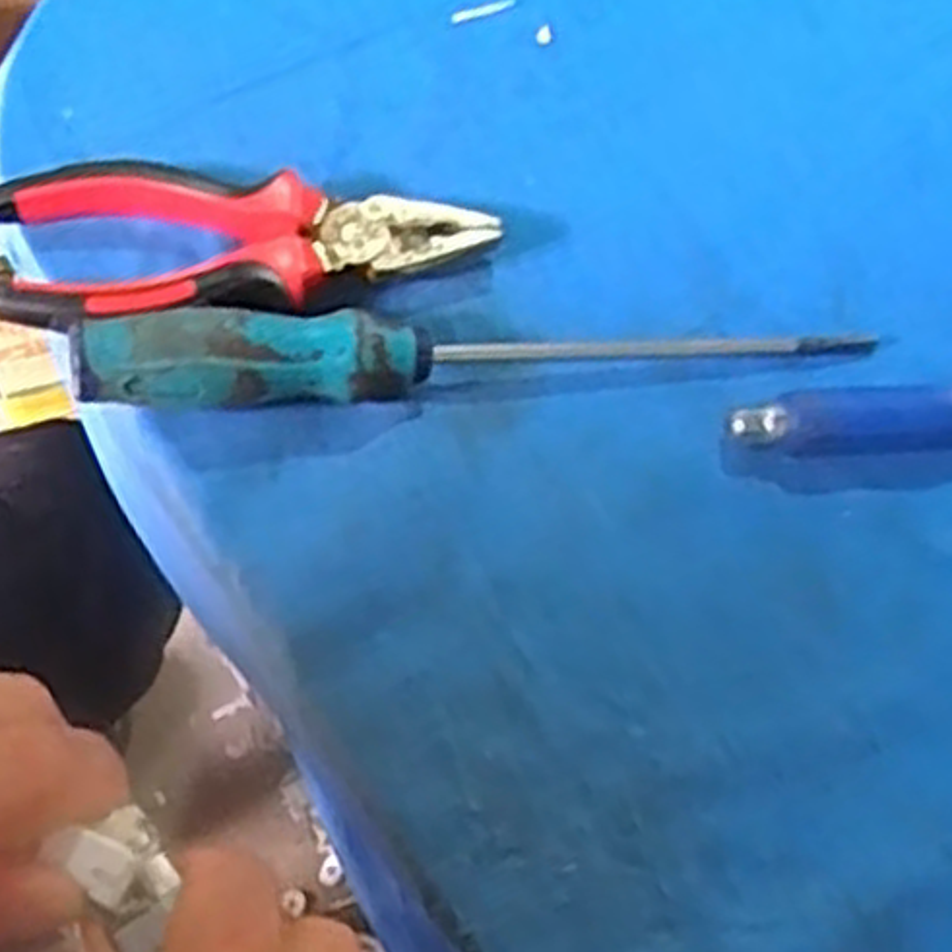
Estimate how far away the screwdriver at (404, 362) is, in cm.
42.5
